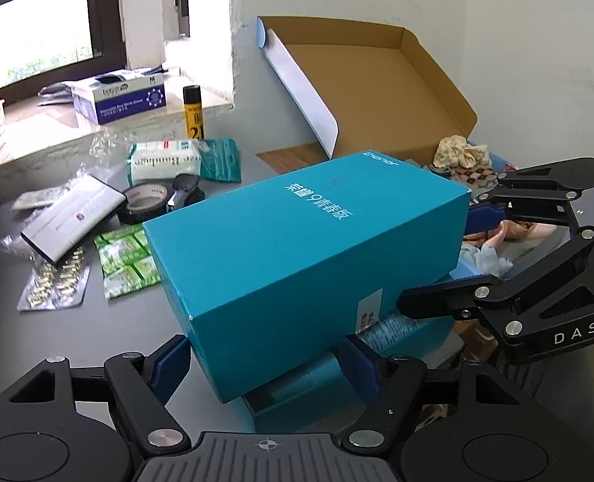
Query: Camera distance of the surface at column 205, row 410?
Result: 18.7 cm.
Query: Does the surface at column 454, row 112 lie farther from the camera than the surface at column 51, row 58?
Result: No.
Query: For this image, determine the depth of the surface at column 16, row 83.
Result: 85.8 cm.
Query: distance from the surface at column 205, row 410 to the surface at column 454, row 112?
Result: 61.3 cm.
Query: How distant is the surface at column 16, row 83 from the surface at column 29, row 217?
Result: 105.7 cm.
